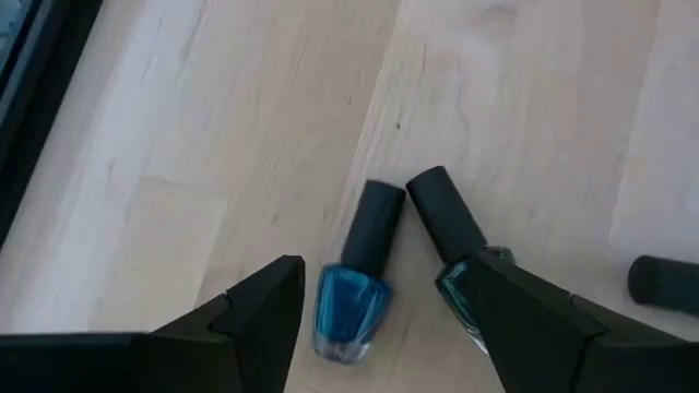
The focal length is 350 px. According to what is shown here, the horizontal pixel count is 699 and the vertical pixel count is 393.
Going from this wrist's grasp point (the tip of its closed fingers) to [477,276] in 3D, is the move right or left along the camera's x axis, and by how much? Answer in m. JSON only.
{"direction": "right", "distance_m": 0.024}

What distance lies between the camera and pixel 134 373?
3.7 cm

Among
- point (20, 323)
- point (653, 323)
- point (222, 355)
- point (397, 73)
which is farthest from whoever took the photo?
point (20, 323)

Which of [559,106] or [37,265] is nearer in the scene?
[559,106]

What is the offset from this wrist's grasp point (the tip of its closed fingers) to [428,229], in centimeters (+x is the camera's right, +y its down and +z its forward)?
(1.5, -0.9, 0.9)

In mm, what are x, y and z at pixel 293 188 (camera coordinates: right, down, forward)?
(-24, -5, 142)

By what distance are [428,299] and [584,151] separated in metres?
0.075

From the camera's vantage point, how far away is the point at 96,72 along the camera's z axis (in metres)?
0.174

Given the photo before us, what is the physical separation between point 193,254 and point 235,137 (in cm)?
5.3

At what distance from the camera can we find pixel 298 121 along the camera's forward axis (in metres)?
0.146

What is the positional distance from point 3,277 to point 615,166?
264 millimetres

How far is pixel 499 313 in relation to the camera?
3.38 inches

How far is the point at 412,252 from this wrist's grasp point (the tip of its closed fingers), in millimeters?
22

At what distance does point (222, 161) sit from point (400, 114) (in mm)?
77

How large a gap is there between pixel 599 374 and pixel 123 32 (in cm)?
22.4

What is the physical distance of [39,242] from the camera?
6.52 inches

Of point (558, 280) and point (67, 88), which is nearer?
point (558, 280)

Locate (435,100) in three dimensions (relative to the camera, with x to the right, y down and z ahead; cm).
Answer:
(3.2, -3.8, 13.6)

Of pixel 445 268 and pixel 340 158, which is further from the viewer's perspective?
pixel 340 158

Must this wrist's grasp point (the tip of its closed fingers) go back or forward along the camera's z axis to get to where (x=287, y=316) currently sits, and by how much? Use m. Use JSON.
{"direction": "back", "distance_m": 0.025}

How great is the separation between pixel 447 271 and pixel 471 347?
0.101 ft

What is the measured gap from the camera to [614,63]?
0.406 feet

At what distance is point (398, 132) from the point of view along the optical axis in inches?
5.39

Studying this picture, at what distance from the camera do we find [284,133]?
147 mm

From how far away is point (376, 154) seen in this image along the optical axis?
0.450 feet

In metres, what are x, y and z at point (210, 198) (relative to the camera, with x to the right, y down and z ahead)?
(-0.060, -0.001, 0.150)

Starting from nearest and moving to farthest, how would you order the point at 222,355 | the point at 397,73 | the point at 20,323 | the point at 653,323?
the point at 222,355 < the point at 653,323 < the point at 397,73 < the point at 20,323
